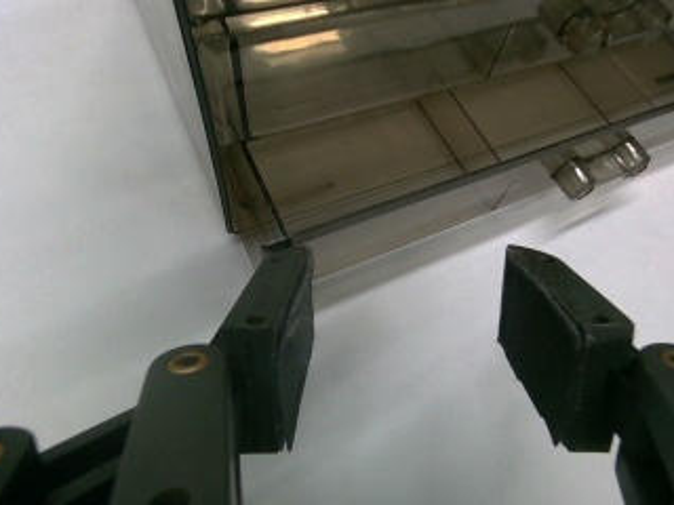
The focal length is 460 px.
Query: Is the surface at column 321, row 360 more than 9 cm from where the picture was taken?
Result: Yes.
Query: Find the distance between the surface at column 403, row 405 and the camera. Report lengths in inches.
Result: 5.0 in.
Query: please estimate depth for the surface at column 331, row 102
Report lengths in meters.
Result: 0.112 m.
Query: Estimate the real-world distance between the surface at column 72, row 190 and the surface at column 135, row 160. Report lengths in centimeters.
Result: 2.0 cm.
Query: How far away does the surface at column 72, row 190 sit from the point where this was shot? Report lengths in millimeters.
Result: 144 mm.
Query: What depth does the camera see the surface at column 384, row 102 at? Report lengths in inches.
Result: 4.7 in.
